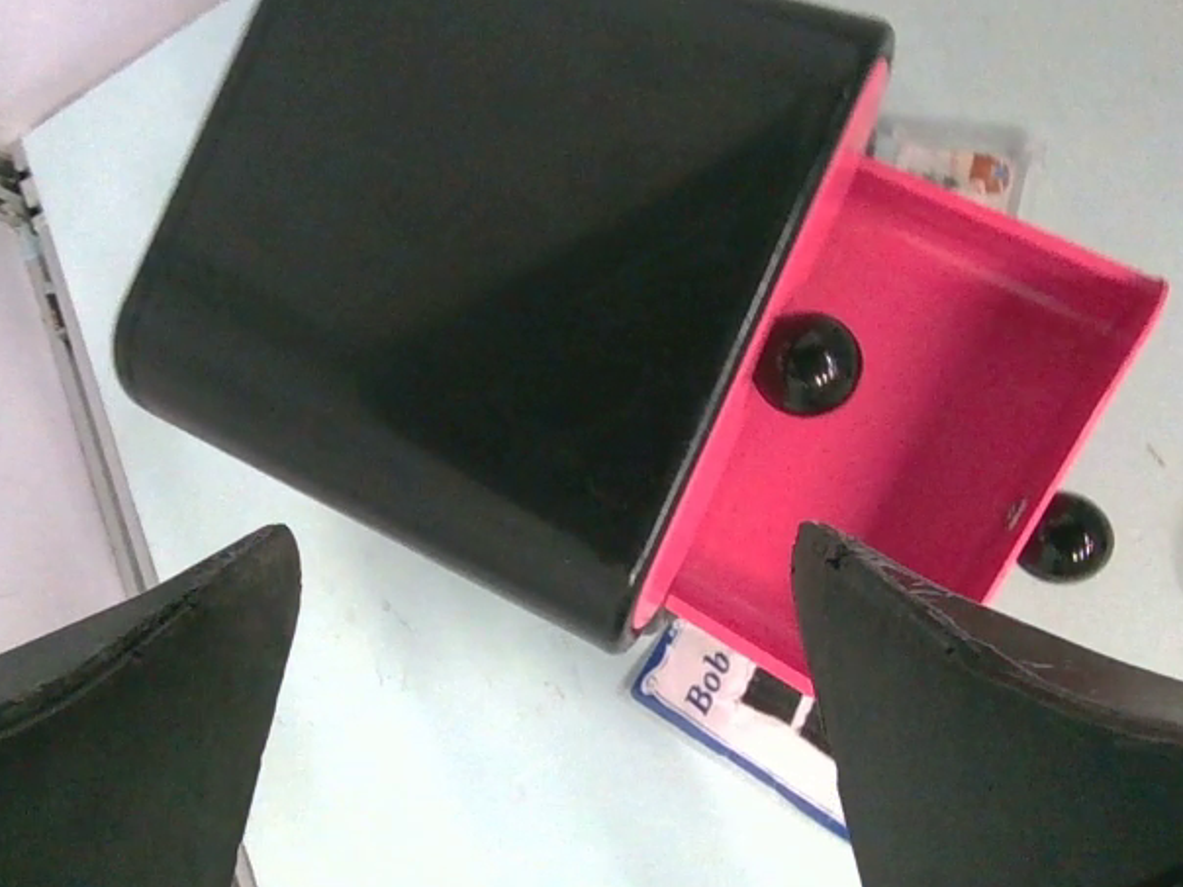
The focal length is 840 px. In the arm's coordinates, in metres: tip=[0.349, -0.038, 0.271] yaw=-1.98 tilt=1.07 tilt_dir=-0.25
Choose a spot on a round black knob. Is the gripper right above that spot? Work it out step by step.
Round black knob: at (1064, 555)
Spot straight below the gripper: (628, 553)
Gap right in the picture ≈ 0.124 m
Gap up in the picture ≈ -0.001 m
Picture right, in the arm's axes = (cos(yaw), sin(yaw)) = (cos(-1.98), sin(-1.98)) = (-0.398, -0.917)
Picture up, in the arm's axes = (-sin(yaw), cos(yaw)) = (0.917, -0.398)
Move = gap right × picture right + gap up × picture up = 0.124 × (-0.398, -0.917) + (-0.001) × (0.917, -0.398) = (-0.050, -0.113) m
New position = tip + move = (0.349, -0.038) + (-0.050, -0.113) = (0.299, -0.151) m
Distance to move = √((-0.050)² + (-0.113)²) = 0.124 m
Lined up (within 0.02 m)? 0.124 ≥ 0.02, so no
